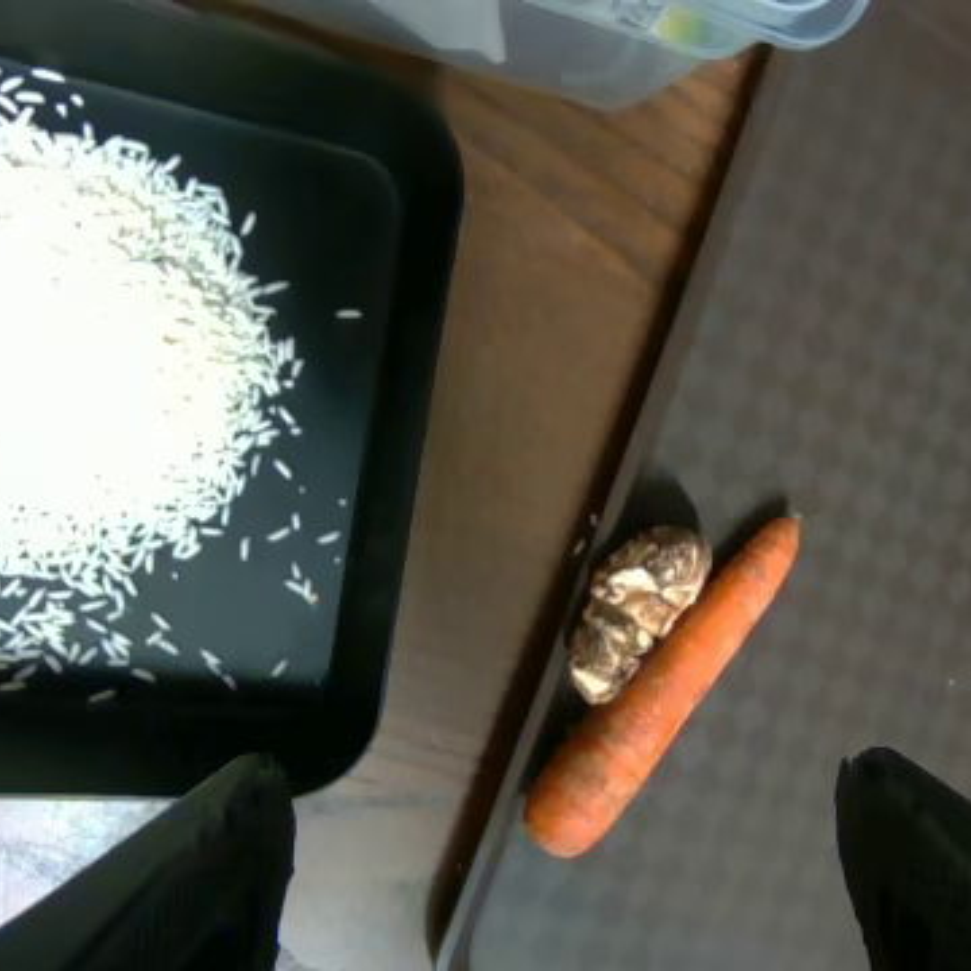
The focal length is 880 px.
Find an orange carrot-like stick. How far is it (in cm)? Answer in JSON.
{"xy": [594, 778], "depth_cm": 26.8}
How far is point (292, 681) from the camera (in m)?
0.262
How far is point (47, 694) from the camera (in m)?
0.240
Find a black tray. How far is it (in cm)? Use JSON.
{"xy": [325, 149], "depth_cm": 24.8}
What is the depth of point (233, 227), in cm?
24.2
